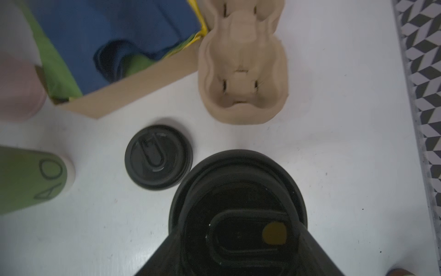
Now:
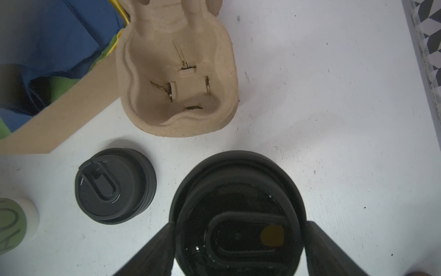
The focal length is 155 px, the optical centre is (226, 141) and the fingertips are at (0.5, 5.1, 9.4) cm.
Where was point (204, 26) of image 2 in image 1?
[267, 43]
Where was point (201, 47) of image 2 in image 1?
[257, 58]
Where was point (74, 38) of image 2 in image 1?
[160, 29]
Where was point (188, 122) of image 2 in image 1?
[248, 111]
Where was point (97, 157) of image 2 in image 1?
[151, 130]
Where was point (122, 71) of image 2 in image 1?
[203, 62]
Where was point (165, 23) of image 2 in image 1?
[240, 35]
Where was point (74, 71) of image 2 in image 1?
[153, 55]
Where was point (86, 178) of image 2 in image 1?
[139, 145]
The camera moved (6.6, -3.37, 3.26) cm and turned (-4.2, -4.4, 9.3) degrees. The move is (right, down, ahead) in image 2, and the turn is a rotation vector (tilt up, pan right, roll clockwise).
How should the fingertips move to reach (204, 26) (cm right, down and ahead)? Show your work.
Match in image 1: (267, 43)
Lens distortion: small
Without the rotation = (267, 43) rotated by (4.2, 4.4, -9.3) degrees = (264, 17)
Shift in x = 264 − 204 = 60 px
Pixels from centre = 264 − 226 = 38 px
Depth = (focal length × move right − pixels from centre × move ahead) / shift = (155 × 6.6 − 38 × 3.26) / 60 = (1023 − 123.88) / 60 = 899.12 / 60 = 15.0 cm
Right of the camera ≈ -2.1 cm
Down from the camera ≈ -10.5 cm
Offset = (right, down, depth) − fingertips = (-2.1, -10.5, 15.0) − (0.5, 5.1, 9.4) = (-2.6, -15.6, 5.6) cm
Between the fingers? no
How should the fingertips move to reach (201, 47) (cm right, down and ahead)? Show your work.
Match in image 1: (257, 58)
Lens distortion: small
Without the rotation = (257, 58) rotated by (4.2, 4.4, -9.3) degrees = (255, 36)
Shift in x = 255 − 201 = 54 px
Pixels from centre = 255 − 226 = 29 px
Depth = (focal length × move right − pixels from centre × move ahead) / shift = (155 × 6.6 − 29 × 3.26) / 54 = (1023 − 94.54) / 54 = 928.46 / 54 = 17.2 cm
Right of the camera ≈ -2.8 cm
Down from the camera ≈ -9.9 cm
Offset = (right, down, depth) − fingertips = (-2.8, -9.9, 17.2) − (0.5, 5.1, 9.4) = (-3.3, -15.0, 7.8) cm
Between the fingers? no
